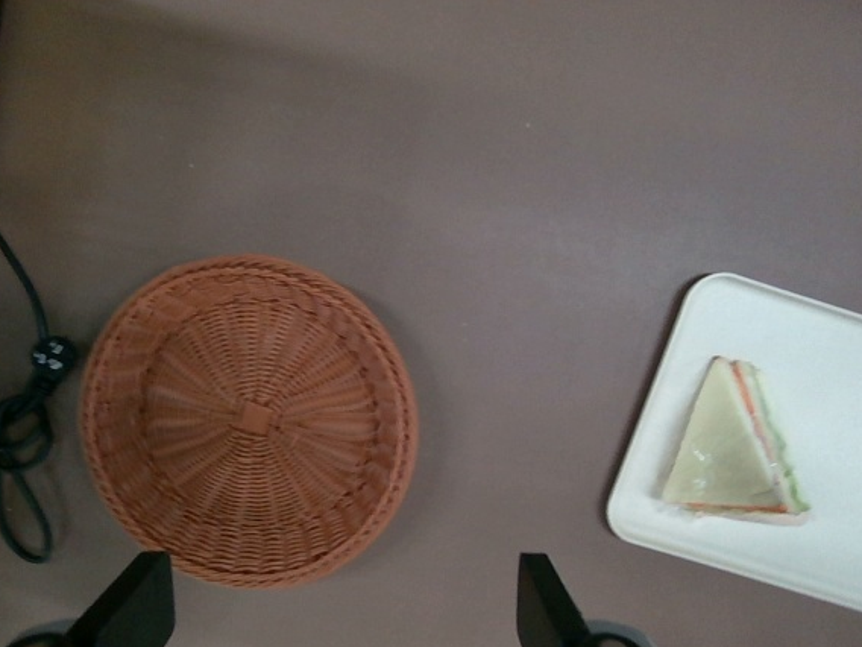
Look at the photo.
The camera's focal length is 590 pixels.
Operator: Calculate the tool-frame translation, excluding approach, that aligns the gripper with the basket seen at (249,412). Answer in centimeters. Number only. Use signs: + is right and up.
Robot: -11.9, -4.9
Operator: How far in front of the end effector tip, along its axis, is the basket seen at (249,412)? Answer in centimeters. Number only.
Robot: 37.8
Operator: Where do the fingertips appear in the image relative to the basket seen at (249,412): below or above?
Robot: below
